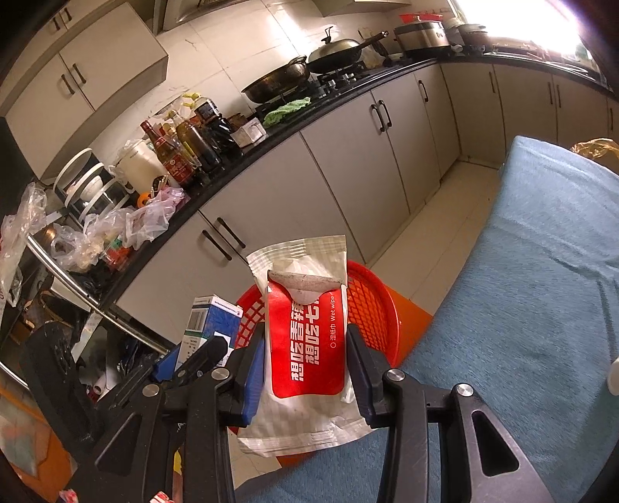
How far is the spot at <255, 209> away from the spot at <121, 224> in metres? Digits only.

0.450

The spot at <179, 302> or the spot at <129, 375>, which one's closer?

spot at <129, 375>

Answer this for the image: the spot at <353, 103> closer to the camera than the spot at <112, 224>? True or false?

false

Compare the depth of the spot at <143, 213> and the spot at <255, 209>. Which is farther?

spot at <255, 209>

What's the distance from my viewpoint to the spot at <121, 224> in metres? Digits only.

0.579

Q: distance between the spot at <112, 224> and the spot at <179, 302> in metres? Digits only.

0.346

